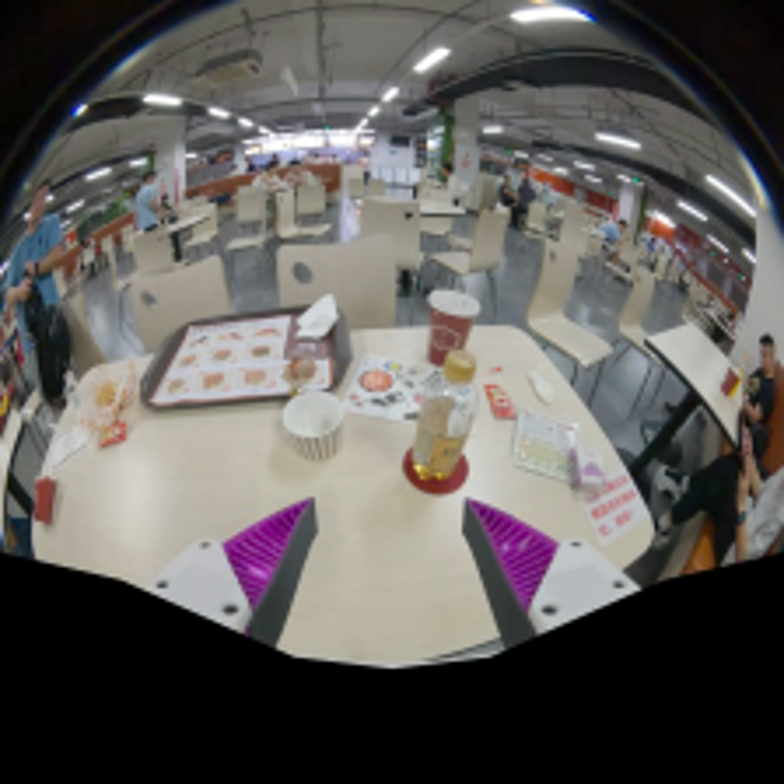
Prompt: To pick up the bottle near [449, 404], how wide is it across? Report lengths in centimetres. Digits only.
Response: 5.4

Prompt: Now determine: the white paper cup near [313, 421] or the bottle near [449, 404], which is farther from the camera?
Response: white paper cup

